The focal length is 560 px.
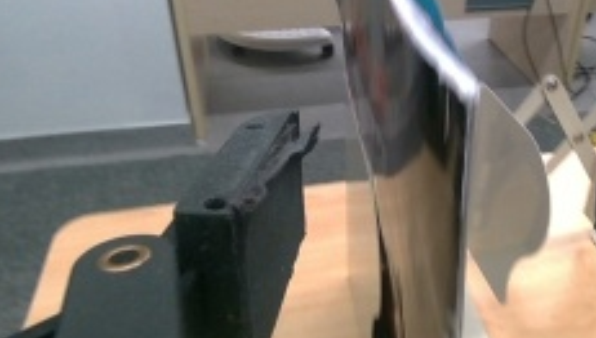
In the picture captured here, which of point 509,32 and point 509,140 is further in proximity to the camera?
point 509,32

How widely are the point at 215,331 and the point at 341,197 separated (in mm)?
436

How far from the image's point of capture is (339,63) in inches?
82.27

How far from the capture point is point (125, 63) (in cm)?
155.6

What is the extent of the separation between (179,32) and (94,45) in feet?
0.704

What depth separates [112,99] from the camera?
5.309ft

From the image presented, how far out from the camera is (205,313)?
0.250 ft

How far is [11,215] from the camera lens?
152.3cm

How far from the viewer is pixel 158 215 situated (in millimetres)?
506

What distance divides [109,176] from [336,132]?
0.644m

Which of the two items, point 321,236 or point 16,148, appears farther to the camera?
point 16,148

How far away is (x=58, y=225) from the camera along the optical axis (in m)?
1.483

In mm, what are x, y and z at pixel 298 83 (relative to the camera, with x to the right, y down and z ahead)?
(6, -303, 1984)

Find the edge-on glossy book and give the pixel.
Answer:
(401, 132)

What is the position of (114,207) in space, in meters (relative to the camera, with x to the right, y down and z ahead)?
(-0.454, 0.093, 1.528)

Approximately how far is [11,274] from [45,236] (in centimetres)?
12.2

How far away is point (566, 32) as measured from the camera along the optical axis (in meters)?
1.641

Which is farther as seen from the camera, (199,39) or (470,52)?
(470,52)
